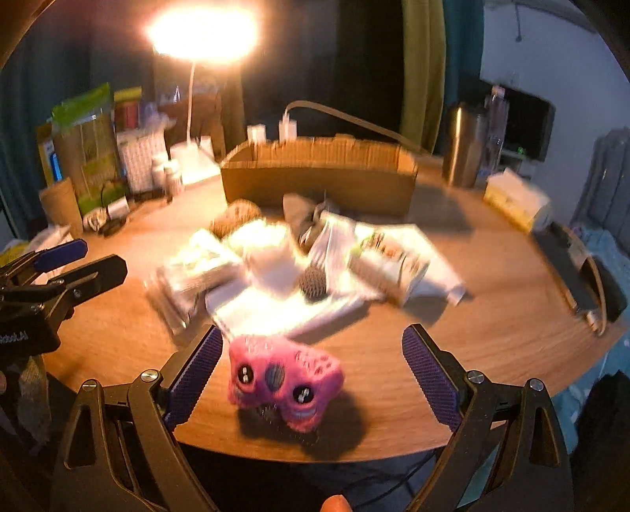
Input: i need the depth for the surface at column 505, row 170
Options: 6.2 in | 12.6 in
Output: 12.6 in
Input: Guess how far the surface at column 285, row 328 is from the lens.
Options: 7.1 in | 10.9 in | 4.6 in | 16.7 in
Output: 7.1 in
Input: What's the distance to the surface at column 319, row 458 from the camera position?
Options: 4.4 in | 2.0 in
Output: 4.4 in
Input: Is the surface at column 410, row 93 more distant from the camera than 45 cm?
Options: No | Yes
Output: Yes
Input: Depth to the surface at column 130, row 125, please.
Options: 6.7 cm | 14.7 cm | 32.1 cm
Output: 32.1 cm
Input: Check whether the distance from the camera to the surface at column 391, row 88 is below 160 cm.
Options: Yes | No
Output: Yes
